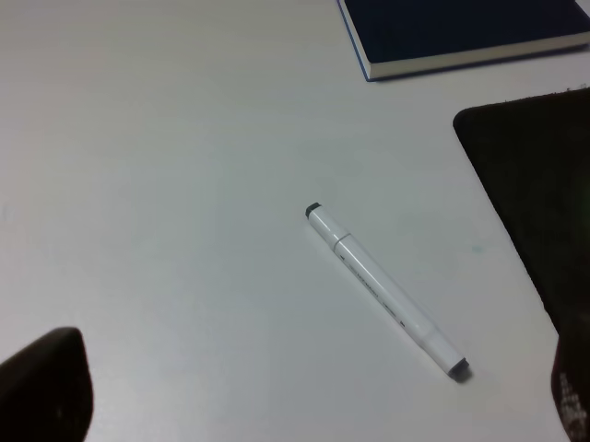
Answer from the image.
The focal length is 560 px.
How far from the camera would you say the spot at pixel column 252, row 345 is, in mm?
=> about 373 millimeters
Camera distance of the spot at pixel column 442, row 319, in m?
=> about 0.382 meters
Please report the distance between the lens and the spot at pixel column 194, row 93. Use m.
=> about 0.496 meters
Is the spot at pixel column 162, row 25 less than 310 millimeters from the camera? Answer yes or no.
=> no
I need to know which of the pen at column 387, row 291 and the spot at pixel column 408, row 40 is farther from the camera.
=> the spot at pixel column 408, row 40
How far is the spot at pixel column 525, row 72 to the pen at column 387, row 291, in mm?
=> about 259 millimeters
